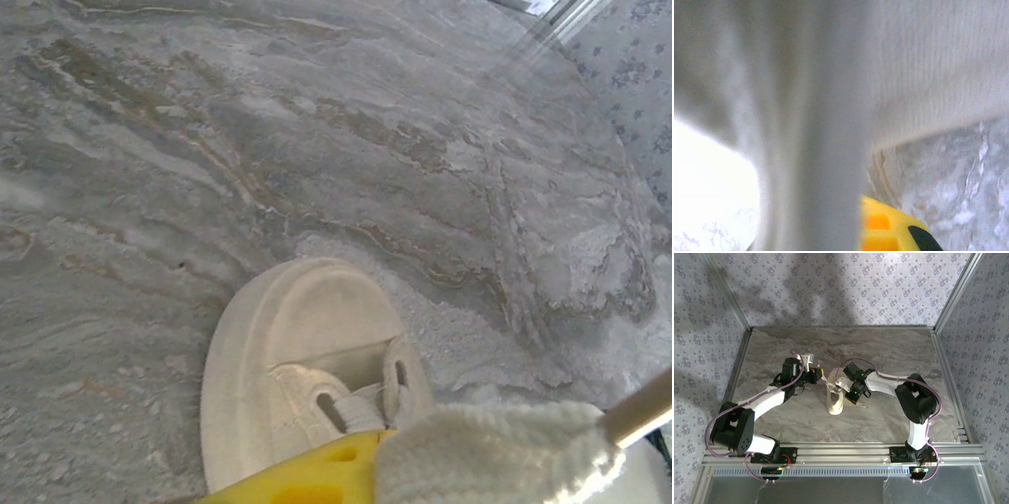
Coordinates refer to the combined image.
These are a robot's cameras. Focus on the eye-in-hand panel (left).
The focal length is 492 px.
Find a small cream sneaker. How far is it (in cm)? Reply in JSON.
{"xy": [292, 350], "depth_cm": 18.9}
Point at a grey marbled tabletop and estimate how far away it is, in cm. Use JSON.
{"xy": [215, 126], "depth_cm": 28.1}
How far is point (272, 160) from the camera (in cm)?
29.4
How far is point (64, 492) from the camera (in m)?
0.172
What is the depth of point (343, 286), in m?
0.216
